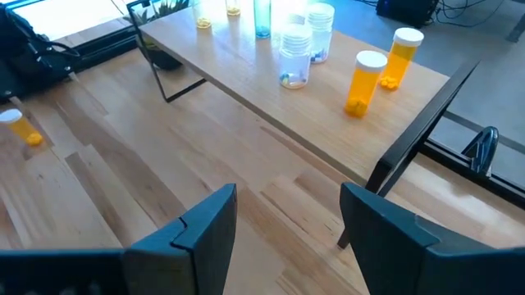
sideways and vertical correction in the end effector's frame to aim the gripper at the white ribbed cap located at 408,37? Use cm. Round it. It's 13cm right and 7cm up in the gripper's frame.
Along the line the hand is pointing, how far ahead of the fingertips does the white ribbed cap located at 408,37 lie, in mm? Approx. 186mm.
